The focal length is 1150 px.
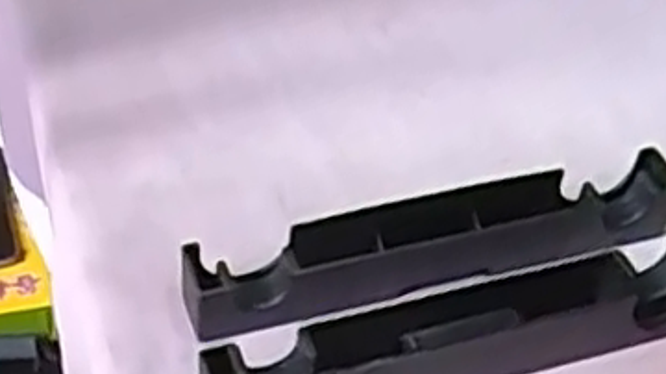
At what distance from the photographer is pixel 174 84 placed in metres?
0.533

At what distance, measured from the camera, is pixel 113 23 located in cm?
56.8

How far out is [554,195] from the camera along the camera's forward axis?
476 mm

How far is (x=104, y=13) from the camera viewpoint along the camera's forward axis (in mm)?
576

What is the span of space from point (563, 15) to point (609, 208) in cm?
15.4

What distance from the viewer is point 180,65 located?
545mm

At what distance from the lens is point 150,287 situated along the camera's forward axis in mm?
438

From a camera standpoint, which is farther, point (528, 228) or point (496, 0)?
point (496, 0)

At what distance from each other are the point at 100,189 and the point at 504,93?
19.4cm

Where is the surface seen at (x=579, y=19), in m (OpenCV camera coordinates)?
(0.125, -0.085, 0.596)

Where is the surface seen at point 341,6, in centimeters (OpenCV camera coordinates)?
(0.4, -9.2, 59.4)

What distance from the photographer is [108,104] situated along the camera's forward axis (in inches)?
20.37

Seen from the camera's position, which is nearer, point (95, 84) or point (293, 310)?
point (293, 310)

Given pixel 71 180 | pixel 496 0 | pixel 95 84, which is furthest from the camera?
pixel 496 0

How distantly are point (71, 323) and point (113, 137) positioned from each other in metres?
0.101

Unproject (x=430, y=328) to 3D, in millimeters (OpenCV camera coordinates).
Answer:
(35, 52, 424)

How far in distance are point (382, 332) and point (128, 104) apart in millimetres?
179

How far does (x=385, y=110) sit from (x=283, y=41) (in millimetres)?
65

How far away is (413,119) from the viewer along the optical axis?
20.75 inches

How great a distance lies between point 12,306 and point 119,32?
46.7 cm

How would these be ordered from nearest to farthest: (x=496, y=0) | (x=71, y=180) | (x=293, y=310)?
(x=293, y=310) < (x=71, y=180) < (x=496, y=0)

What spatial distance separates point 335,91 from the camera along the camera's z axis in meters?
0.542
